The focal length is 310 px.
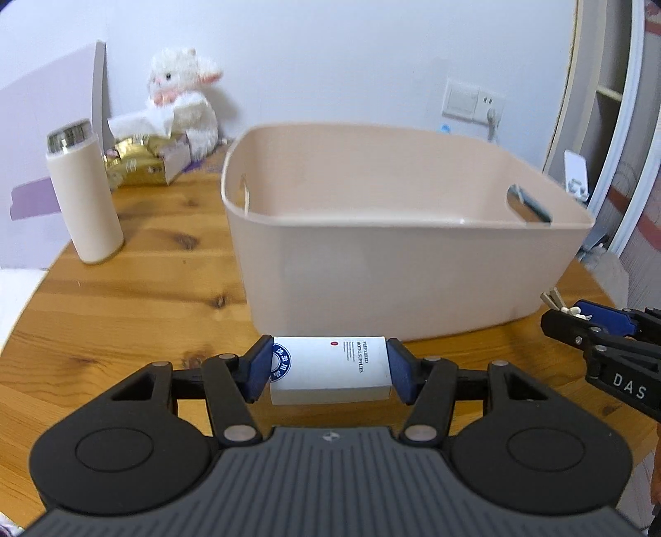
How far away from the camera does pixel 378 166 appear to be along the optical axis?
1.076 ft

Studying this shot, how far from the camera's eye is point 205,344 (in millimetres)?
218

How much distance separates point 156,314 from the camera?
9.22 inches

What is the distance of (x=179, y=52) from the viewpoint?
0.406 meters

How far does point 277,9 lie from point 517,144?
688 mm

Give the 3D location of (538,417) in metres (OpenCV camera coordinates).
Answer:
(0.050, 0.036, 0.056)

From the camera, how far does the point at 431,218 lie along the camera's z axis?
374 millimetres

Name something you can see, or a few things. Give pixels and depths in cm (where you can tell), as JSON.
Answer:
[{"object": "white plush toy", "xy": [181, 95], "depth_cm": 43.6}, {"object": "white cardboard box", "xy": [331, 368], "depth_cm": 13.3}, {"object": "cream thermos", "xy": [84, 194], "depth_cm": 23.0}, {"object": "beige plastic bin", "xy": [393, 264], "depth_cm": 16.1}, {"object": "wooden table", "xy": [136, 298], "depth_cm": 24.6}, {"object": "clip", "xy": [554, 298]}]

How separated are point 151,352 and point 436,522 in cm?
23.2

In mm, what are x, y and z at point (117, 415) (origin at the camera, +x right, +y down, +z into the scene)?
(-52, 35, 56)

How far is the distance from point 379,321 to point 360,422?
6.7 centimetres

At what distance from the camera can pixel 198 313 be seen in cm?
24.1

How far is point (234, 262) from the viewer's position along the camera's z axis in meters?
0.295

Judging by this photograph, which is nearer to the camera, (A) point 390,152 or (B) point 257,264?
(B) point 257,264

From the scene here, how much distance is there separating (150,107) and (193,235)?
1.073ft

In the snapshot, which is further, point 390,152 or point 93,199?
point 390,152

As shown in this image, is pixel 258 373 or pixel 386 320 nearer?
pixel 258 373

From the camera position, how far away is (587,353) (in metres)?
0.116
